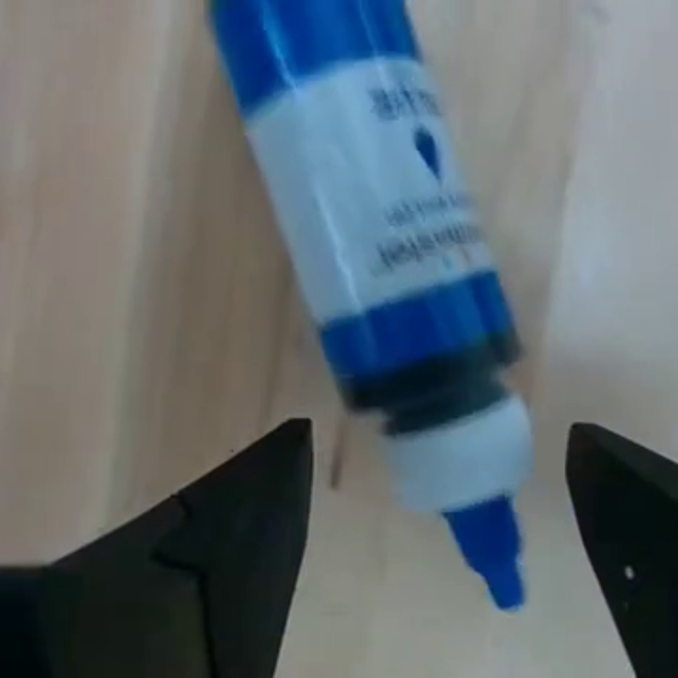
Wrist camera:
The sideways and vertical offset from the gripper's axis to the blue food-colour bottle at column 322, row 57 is 20 millimeters left and 64 millimeters up.
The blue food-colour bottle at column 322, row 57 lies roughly 67 millimeters from the fingertips.
